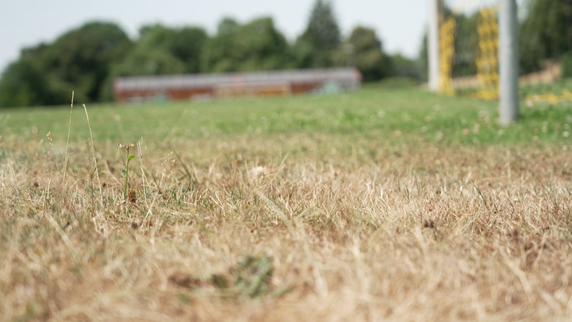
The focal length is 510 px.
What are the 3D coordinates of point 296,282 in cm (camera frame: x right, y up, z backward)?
(3, -35, -145)

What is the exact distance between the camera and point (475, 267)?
1601 mm

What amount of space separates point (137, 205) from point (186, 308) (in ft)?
3.52

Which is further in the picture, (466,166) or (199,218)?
(466,166)

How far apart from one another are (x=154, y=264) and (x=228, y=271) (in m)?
0.24

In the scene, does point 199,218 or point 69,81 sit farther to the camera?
point 69,81

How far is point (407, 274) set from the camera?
151 cm

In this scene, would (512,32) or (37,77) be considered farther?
(37,77)

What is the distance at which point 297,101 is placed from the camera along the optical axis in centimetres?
1411

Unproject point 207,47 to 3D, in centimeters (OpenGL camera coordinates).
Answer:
(-1077, 1572, -7044)

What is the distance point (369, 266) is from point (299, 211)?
73 cm

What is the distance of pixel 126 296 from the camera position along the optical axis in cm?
139

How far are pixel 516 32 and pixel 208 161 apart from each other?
3.71m

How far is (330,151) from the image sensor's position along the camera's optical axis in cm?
421

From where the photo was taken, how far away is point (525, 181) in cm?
305

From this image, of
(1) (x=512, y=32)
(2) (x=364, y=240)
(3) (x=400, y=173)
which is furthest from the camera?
(1) (x=512, y=32)

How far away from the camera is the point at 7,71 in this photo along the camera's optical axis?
53406mm

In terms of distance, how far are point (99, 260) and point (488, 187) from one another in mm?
2167

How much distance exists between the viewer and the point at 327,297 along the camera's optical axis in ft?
4.43

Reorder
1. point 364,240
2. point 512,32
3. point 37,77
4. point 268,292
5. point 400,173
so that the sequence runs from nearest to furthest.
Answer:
point 268,292
point 364,240
point 400,173
point 512,32
point 37,77

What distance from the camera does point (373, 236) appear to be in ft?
5.96

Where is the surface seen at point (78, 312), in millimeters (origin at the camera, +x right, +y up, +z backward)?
(-541, -396, -1331)

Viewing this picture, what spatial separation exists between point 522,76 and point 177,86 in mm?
39183
